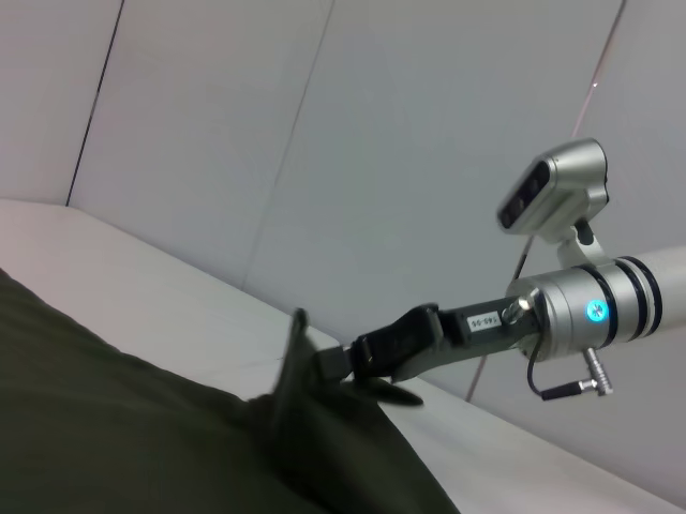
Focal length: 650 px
camera to the shirt at 162,429 distance pls
Report lengths in inches.
Answer: 19.6
Compute the norm of the vector from the shirt at 162,429 to the spot at pixel 265,57. Report lengths in inches.
Answer: 26.6
Please determine how far apart the spot at pixel 580,60 and the spot at pixel 238,222 are. Report lengths in inches.
Answer: 21.3
Which is farther away in this picture, the spot at pixel 672,59 or the spot at pixel 446,105?
Answer: spot at pixel 446,105
